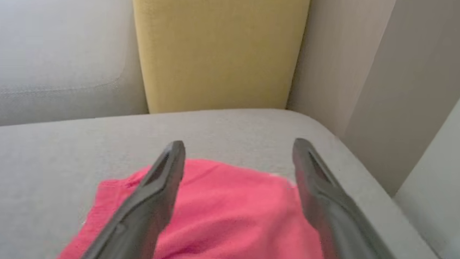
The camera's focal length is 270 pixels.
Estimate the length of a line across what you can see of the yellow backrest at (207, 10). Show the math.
Physical size ≈ 29.8 cm
Edges: (135, 10), (307, 10)
Size in the image = 307 - 135 = 172 px
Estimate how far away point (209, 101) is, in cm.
53.3
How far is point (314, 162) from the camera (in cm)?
9.5
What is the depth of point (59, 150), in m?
0.310
